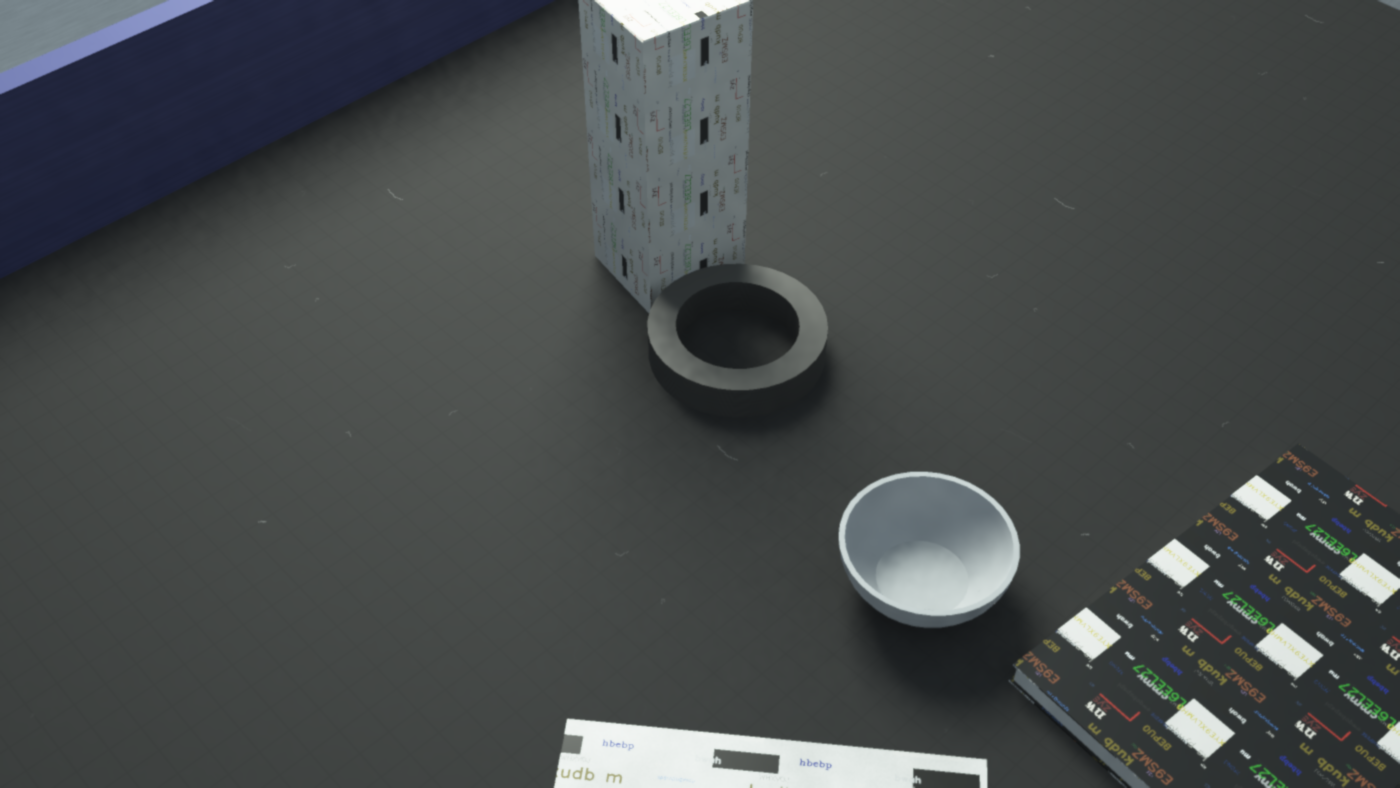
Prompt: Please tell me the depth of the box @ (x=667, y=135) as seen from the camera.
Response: Around 0.868 m

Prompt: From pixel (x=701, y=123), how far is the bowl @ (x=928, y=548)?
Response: Around 0.277 m

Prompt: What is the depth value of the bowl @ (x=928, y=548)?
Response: Around 0.832 m

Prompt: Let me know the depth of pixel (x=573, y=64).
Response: Around 1.149 m

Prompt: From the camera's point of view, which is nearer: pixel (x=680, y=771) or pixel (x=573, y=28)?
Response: Pixel (x=680, y=771)

